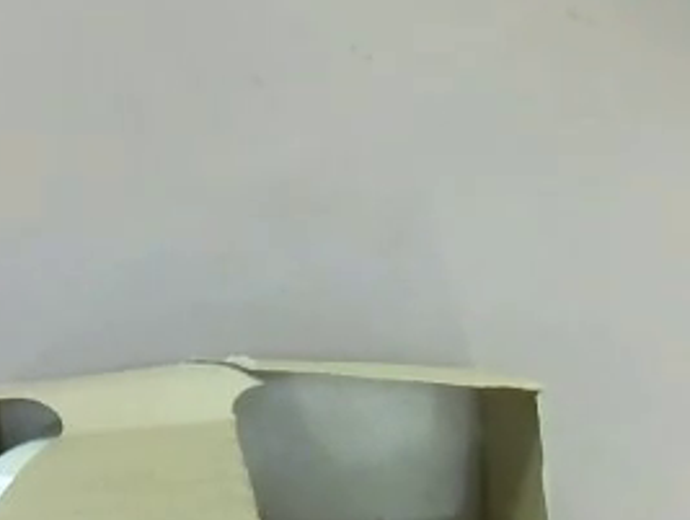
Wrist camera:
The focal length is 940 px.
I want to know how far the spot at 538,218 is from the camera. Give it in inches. 14.2in
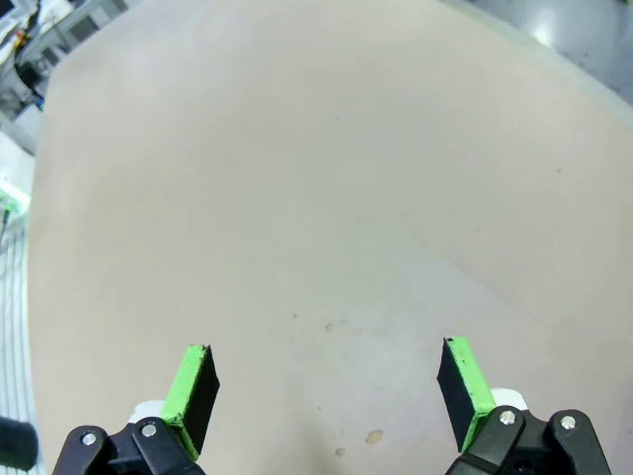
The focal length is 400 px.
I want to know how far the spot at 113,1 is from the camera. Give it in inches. 68.3in
